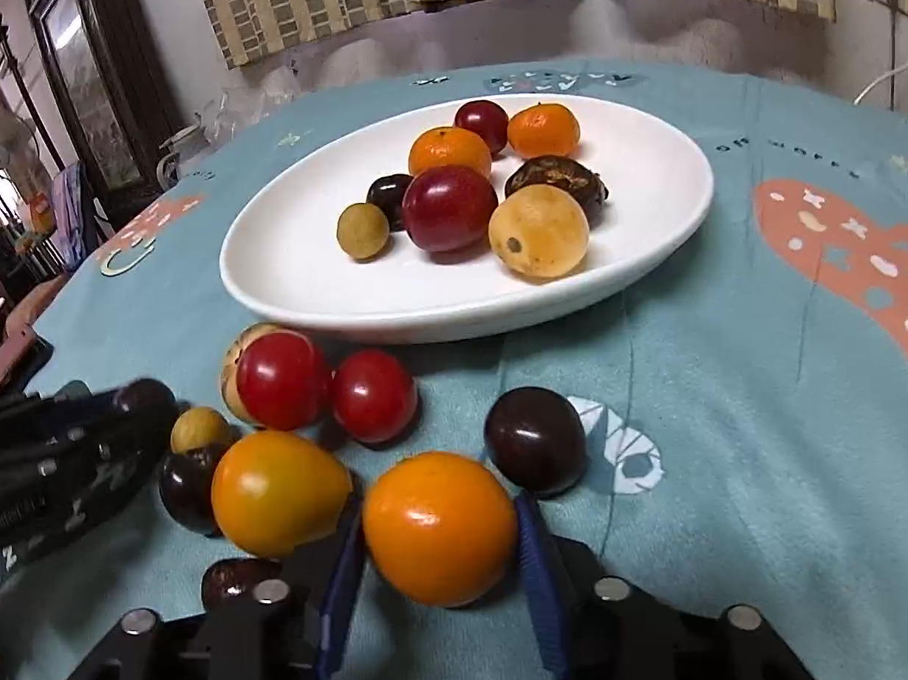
Q1. To bring the white plate at (x=281, y=262) to the orange at (x=437, y=519), is the motion to the right or to the left in the image?
1: right
2: left
A1. 1

Q2. The orange at (x=437, y=519) is the target. Does the dark wrinkled fruit at (x=560, y=172) need to go farther from the camera or closer to it to reach it? Select one.
1: farther
2: closer
A2. 2

Q3. If the white plate at (x=281, y=262) were picked up and set down at the dark wrinkled fruit at (x=560, y=172), which way would it have moved across the image: left or right?
1: left
2: right
A3. 2

Q4. Does moving the white plate at (x=281, y=262) to where the orange at (x=437, y=519) is mean moving it farther from the camera or closer to the camera?
1: farther
2: closer
A4. 2

Q5. Does the orange at (x=437, y=519) have a width below 5 cm?
1: Yes
2: No
A5. 1

Q6. Should the orange at (x=437, y=519) go down or up in the frame in order to reach the dark wrinkled fruit at (x=560, y=172)?
1: down
2: up
A6. 2

Q7. The white plate at (x=281, y=262) doesn't move. Which direction in the frame, up or down, does the orange at (x=437, y=519) have to travel to reach it?
1: up
2: down
A7. 1

